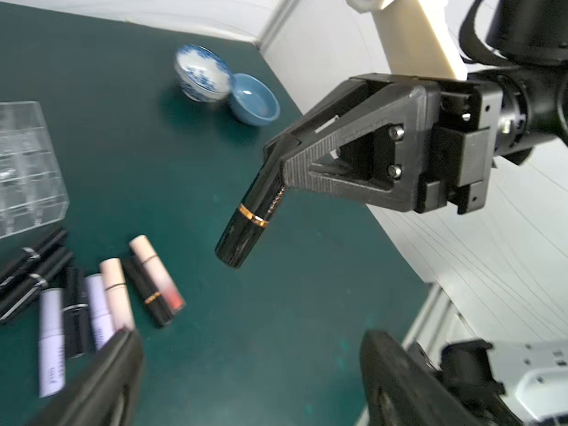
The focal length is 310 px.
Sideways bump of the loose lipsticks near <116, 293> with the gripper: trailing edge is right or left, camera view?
Right.

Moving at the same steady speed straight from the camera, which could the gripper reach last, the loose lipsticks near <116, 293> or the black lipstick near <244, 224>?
The loose lipsticks.

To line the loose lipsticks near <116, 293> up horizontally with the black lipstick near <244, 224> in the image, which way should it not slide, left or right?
Left.

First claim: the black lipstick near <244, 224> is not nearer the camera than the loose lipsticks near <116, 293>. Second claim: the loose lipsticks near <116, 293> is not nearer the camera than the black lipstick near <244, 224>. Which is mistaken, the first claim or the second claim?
The first claim.

